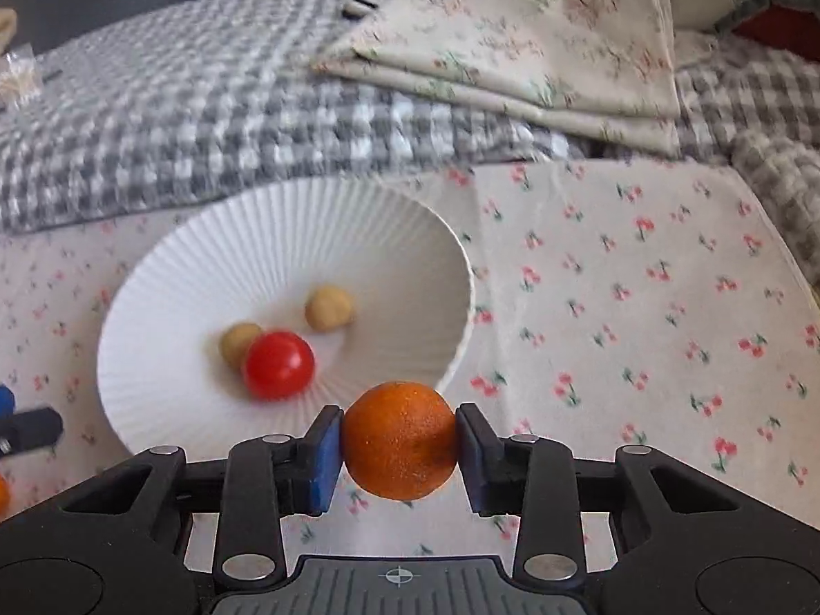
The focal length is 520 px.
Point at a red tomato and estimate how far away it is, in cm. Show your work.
Pixel: (279, 365)
Opposite edges: (242, 365), (314, 365)
Apparent span = 314 − 242 = 72 px
True span ≈ 3.8 cm
Depth = focal length × true span ÷ apparent span = 520 × 3.8 ÷ 72 = 27.4 cm
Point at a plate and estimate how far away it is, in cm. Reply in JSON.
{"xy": [252, 256], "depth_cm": 32.8}
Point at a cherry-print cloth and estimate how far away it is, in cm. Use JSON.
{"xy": [643, 303], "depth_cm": 28.3}
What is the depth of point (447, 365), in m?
0.229
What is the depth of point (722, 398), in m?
0.231
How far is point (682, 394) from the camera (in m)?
0.239
